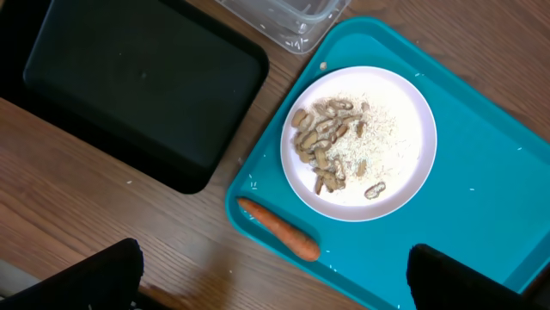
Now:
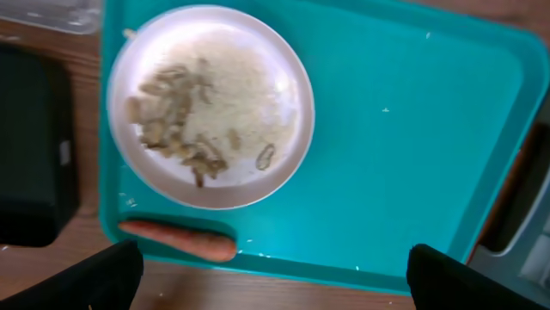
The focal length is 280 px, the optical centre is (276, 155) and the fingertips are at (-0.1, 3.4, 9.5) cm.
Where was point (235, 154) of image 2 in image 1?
[355, 179]
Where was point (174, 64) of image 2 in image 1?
[346, 99]
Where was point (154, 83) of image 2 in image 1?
[325, 106]
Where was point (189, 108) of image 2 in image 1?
[343, 134]
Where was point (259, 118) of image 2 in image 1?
[385, 160]
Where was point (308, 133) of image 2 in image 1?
[416, 187]
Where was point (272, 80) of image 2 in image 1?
[407, 137]
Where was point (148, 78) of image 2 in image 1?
[323, 101]
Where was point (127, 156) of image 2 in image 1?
[281, 149]
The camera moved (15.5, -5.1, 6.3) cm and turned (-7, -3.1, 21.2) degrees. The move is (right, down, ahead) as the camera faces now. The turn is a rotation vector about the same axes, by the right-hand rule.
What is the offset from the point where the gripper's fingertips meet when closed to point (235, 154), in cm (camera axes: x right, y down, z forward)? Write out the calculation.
Same point in image 1: (355, 179)
Lens distortion: small
Without the rotation = (355, 179) rotated by (7, 3.1, -21.2) degrees = (369, 112)
Shift in x = 369 - 235 = 134 px
Pixels from centre = 369 - 276 = 93 px
Depth = (focal length · move right - pixels from centre · move ahead) / shift = (280 · 15.5 - 93 · 6.3) / 134 = (4340 - 585.9) / 134 = 3754.1 / 134 = 28.0 cm
Right of the camera = (x - centre x) · depth / focal length = (235 - 276) · 28.0 / 280 = -4.1 cm
Down from the camera = (y - centre y) · depth / focal length = (154 - 155) · 28.0 / 280 = -0.1 cm
Offset = (right, down, depth) - fingertips = (-4.1, -0.1, 28.0) - (-0.1, 3.4, 9.5) = (-4.0, -3.5, 18.5) cm
Between the fingers? no
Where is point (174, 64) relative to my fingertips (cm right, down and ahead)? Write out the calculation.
Same point in image 1: (346, 99)
Lens distortion: small
Without the rotation = (346, 99) rotated by (7, 3.1, -21.2) degrees = (332, 36)
Shift in x = 332 - 174 = 158 px
Pixels from centre = 332 - 276 = 56 px
Depth = (focal length · move right - pixels from centre · move ahead) / shift = (280 · 15.5 - 56 · 6.3) / 158 = (4340 - 352.8) / 158 = 3987.2 / 158 = 25.2 cm
Right of the camera = (x - centre x) · depth / focal length = (174 - 276) · 25.2 / 280 = -9.2 cm
Down from the camera = (y - centre y) · depth / focal length = (64 - 155) · 25.2 / 280 = -8.2 cm
Offset = (right, down, depth) - fingertips = (-9.2, -8.2, 25.2) - (-0.1, 3.4, 9.5) = (-9.1, -11.6, 15.7) cm
Between the fingers? no
